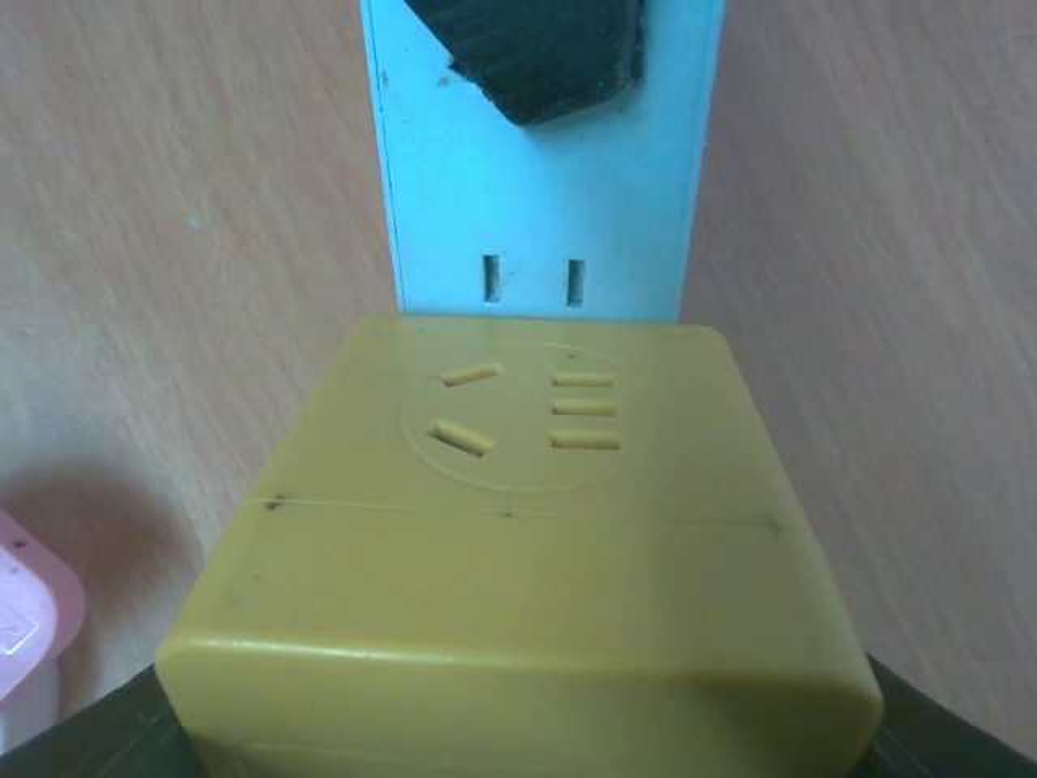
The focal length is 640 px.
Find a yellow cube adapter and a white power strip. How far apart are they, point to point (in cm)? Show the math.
Yellow cube adapter: at (524, 551), depth ≈ 5.7 cm
White power strip: at (559, 219), depth ≈ 9.0 cm
Gap in the image plane ≈ 3.9 cm
Depth gap = 9.0 − 5.7 = 3.3 cm
Distance = √(gap in the image plane² + depth gap²) = √(3.9² + 3.3²) = 5.1 cm
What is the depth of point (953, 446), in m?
0.269
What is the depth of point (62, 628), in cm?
15.6
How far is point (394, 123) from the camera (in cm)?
8.4
